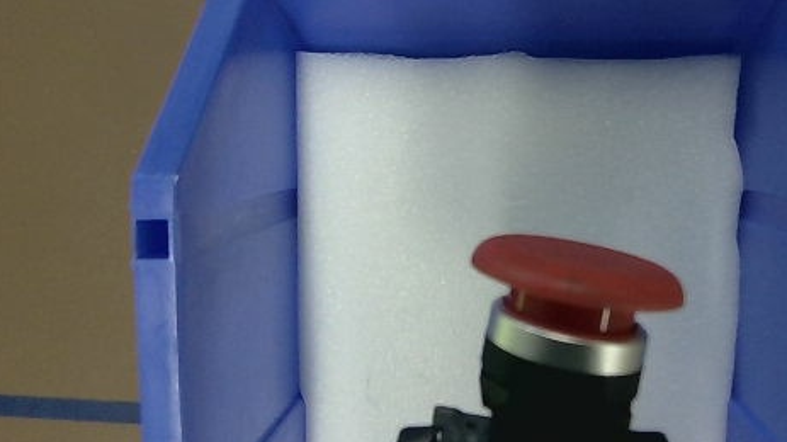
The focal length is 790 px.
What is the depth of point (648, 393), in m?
0.312
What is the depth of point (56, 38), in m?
0.335
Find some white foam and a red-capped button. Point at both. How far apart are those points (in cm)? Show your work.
White foam: at (430, 155), depth ≈ 30.7 cm
Red-capped button: at (585, 289), depth ≈ 14.6 cm
Gap across the image ≈ 5.1 cm
Depth gap = 30.7 − 14.6 = 16.1 cm
Total distance = √(gap across the image² + depth gap²) = √(5.1² + 16.1²) = 16.9 cm
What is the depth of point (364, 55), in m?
0.304
